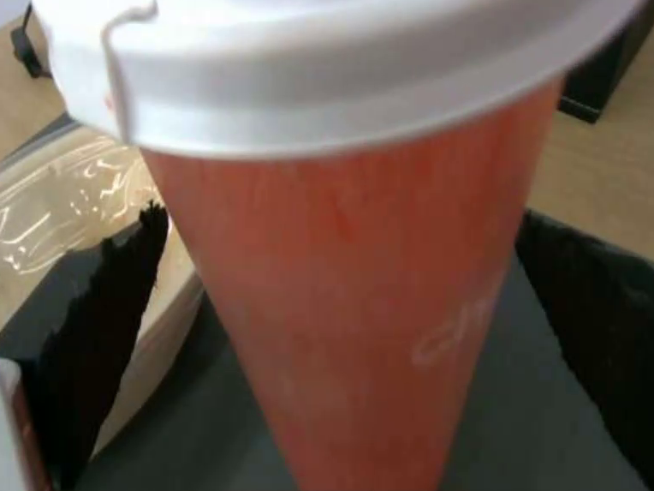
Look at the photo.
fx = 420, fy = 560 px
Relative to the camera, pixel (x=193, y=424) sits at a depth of 8.4 inches.
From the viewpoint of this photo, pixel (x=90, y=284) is 3.3 inches away.
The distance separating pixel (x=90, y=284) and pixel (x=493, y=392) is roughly 7.2 inches.
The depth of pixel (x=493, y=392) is 8.1 inches.
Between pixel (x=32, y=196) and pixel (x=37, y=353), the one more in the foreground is pixel (x=37, y=353).
